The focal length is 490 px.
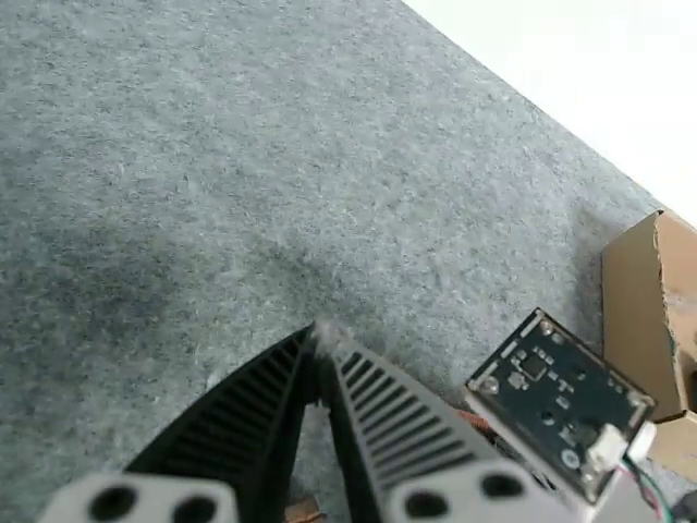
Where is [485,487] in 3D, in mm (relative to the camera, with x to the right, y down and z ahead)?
(21, 35, 76)

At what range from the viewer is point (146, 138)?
10.49 inches

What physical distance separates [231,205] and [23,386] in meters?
0.126

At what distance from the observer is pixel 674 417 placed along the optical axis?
248 mm

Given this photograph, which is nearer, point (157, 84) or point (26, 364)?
point (26, 364)

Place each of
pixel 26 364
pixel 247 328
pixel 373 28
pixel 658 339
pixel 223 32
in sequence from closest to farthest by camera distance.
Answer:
1. pixel 26 364
2. pixel 247 328
3. pixel 658 339
4. pixel 223 32
5. pixel 373 28

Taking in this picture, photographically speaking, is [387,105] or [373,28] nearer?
[387,105]

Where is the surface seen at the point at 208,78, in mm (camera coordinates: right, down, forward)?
(-87, -113, 307)

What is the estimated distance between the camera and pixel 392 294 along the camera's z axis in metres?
0.276

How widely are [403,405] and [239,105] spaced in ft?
0.837

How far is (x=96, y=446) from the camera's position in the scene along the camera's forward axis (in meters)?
0.186

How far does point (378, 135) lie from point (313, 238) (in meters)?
0.109

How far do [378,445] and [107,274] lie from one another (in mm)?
176

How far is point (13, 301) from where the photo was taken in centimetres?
20.1

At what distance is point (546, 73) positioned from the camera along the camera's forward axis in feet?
1.429

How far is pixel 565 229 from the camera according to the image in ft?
1.216

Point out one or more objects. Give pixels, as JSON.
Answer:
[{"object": "circuit board", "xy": [558, 397]}]

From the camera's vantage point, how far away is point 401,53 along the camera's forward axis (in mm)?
408
